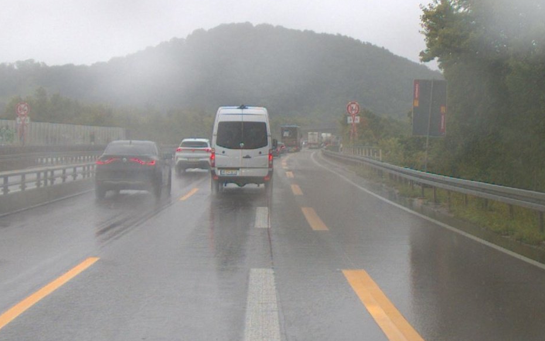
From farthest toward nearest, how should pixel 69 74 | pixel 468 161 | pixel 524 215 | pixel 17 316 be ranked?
pixel 69 74, pixel 468 161, pixel 524 215, pixel 17 316

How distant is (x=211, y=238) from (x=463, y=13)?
12.7 m

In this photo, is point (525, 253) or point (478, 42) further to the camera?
point (478, 42)

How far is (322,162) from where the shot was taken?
54156 mm

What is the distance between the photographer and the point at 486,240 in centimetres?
1585

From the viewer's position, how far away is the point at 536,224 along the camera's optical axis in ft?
55.9

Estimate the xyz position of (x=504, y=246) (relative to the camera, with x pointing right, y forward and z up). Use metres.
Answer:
(3.67, 15.00, -1.15)

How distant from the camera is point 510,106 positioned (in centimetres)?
3237

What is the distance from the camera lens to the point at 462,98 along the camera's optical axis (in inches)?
1562

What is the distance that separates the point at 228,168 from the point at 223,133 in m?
1.03

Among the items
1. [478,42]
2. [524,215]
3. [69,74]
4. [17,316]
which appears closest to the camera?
[17,316]

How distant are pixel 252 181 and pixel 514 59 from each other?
9.06m

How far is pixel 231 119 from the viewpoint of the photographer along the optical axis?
2887 cm

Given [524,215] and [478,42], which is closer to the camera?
[524,215]

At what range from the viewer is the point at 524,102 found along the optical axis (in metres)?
31.4

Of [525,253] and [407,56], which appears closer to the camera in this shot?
[525,253]

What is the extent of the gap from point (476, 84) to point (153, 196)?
16.1 m

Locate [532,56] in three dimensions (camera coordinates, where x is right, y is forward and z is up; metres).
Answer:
(8.48, 30.64, 3.53)

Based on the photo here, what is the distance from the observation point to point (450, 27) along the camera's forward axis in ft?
114

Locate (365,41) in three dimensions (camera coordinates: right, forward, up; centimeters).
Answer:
(527, 5357, 698)

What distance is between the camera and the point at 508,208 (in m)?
20.1

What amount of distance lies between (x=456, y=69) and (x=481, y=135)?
2820 mm

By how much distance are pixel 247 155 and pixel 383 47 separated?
26.5 meters
